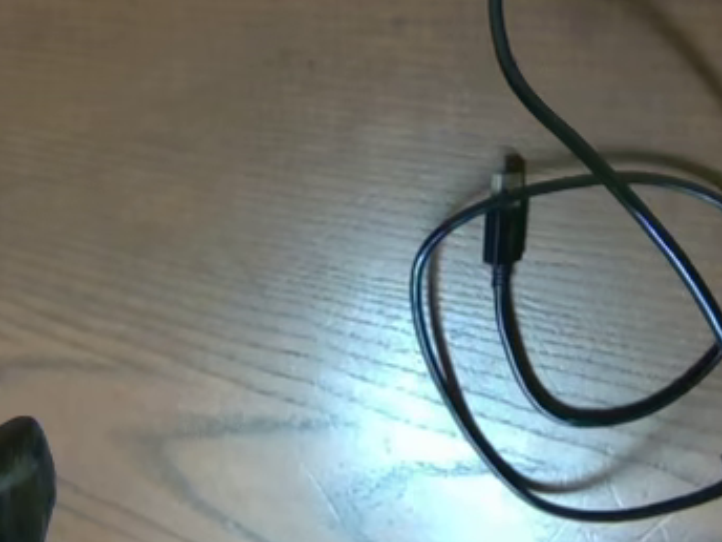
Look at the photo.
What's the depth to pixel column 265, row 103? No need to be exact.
27 centimeters
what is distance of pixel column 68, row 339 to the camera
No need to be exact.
33 centimeters
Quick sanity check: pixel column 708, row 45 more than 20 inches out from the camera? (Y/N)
N
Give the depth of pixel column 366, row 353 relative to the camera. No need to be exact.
28 centimeters
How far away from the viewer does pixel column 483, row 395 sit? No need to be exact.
27 centimeters
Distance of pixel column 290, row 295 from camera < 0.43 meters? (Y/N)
Y
